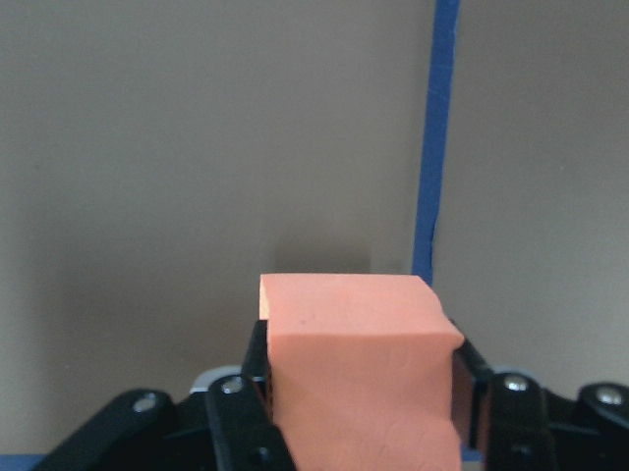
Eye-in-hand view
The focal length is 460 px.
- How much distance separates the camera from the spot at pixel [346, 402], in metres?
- 0.131 metres
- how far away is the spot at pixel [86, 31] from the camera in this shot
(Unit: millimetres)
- 165 millimetres
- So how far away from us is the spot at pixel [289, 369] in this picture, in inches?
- 5.0 inches
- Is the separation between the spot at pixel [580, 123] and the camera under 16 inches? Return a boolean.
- True
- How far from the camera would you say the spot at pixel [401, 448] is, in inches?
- 5.3 inches
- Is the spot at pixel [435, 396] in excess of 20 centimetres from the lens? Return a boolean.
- False
